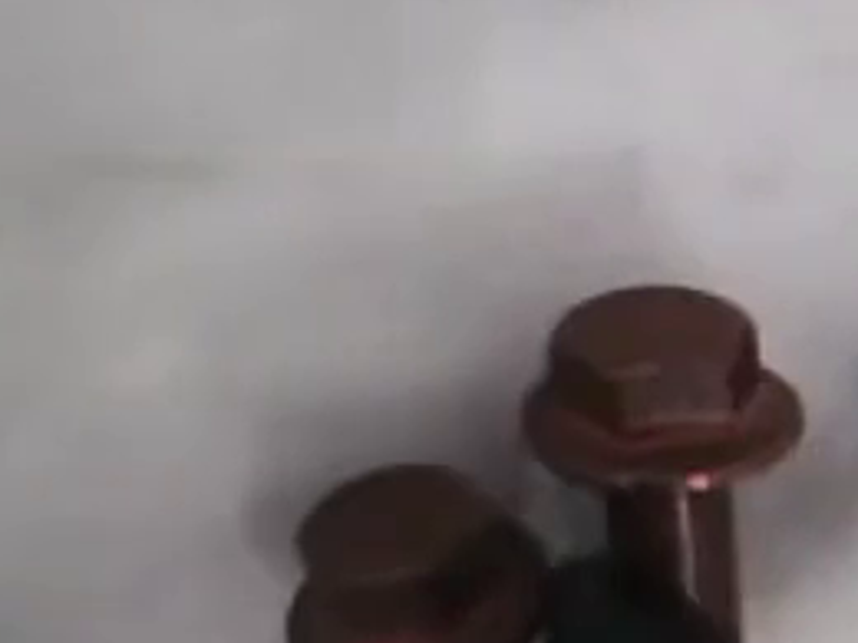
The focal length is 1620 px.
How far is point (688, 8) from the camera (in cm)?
13.4
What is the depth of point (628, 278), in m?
0.138
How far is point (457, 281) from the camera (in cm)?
13.4
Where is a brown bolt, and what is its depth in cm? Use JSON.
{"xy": [658, 403], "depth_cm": 12.3}
